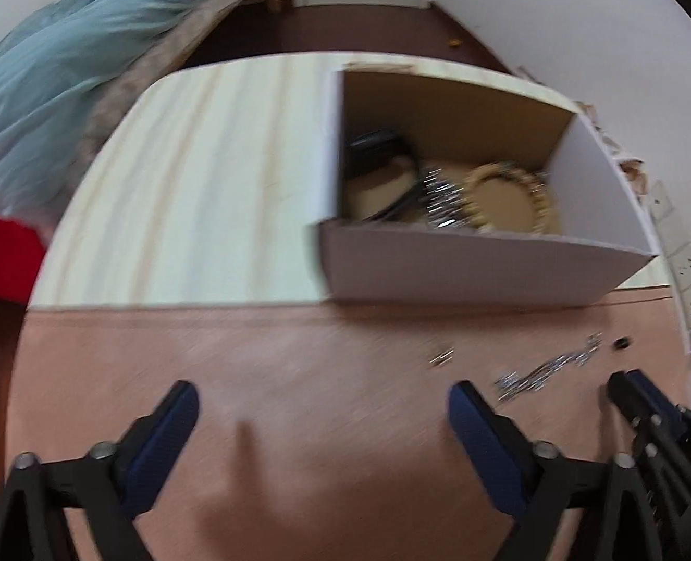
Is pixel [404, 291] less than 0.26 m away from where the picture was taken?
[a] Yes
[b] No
a
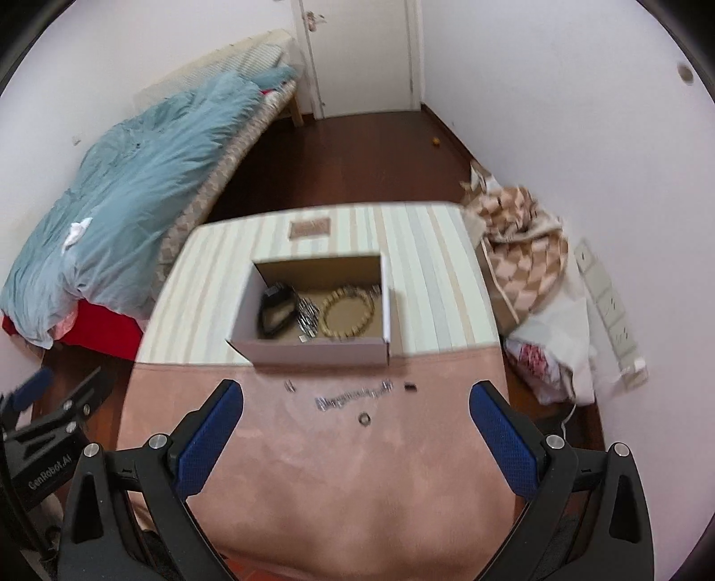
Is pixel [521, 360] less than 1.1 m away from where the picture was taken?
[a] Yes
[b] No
a
